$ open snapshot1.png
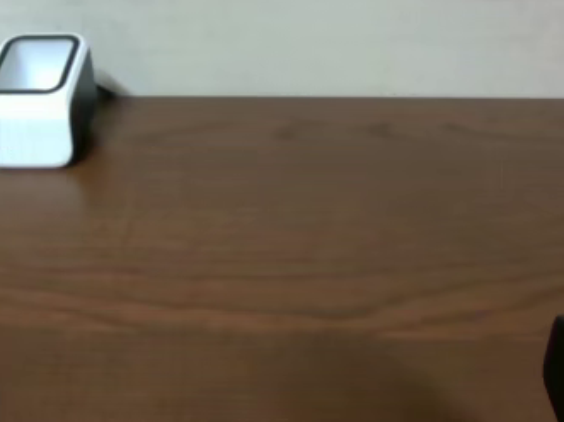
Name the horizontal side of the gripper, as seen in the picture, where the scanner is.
left
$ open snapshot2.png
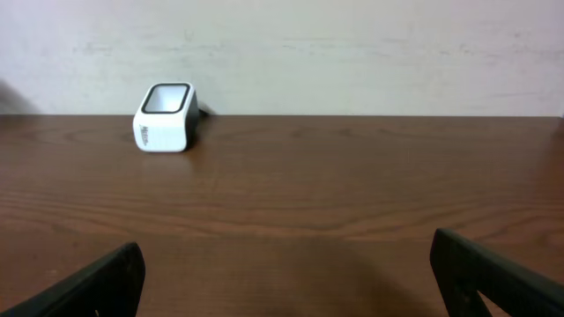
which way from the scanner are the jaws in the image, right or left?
right
